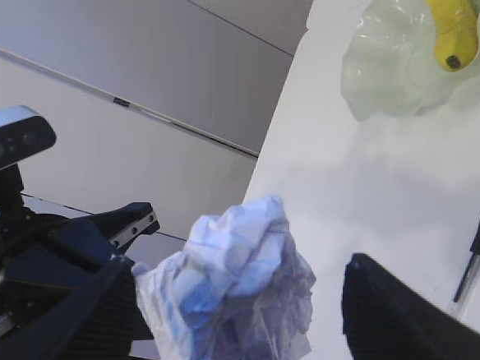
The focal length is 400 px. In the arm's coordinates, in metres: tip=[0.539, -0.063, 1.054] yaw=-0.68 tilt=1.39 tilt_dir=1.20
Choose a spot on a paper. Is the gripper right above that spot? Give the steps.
Paper: pixel (238, 288)
Going straight down, the gripper lands at: (236, 268)
Error right in the picture: about 0.000 m
Error up in the picture: about -0.006 m
Picture right, in the arm's axes = (cos(yaw), sin(yaw)) = (cos(-0.68), sin(-0.68)) = (0.778, -0.629)
Picture up, in the arm's axes = (-sin(yaw), cos(yaw)) = (0.629, 0.778)
Move = error right * picture right + error up * picture up = 0.000 * (0.778, -0.629) + (-0.006) * (0.629, 0.778) = (-0.004, -0.005) m
Target = tip + move = (0.539, -0.063) + (-0.004, -0.005) = (0.535, -0.068) m
Length of the move = sqrt((-0.004)^2 + (-0.005)^2) = 0.006 m
Lined up (within 0.02 m)? 0.006 < 0.02, so yes
